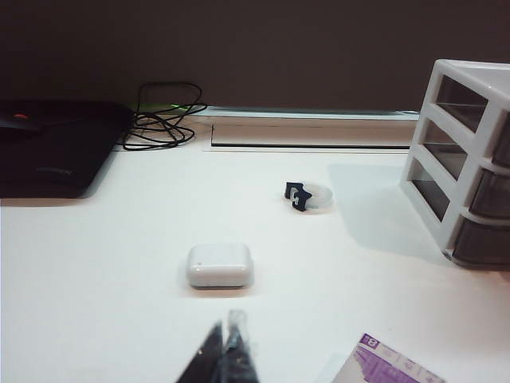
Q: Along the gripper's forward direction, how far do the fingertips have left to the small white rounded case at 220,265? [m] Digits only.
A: 0.172
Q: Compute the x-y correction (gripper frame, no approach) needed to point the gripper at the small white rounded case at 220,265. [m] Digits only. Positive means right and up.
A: -0.027, -0.122
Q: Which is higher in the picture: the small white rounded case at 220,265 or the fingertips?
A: the small white rounded case at 220,265
